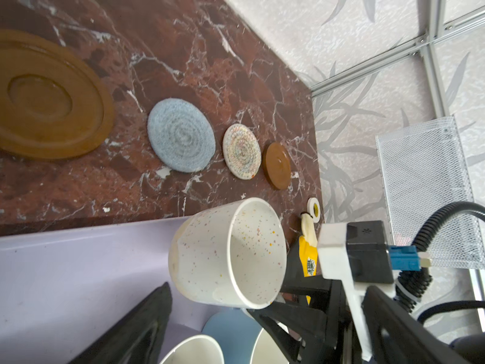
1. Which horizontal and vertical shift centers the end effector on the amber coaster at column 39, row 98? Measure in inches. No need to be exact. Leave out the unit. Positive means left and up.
+8, +3
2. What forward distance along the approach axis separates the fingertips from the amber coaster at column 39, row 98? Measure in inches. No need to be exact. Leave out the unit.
6
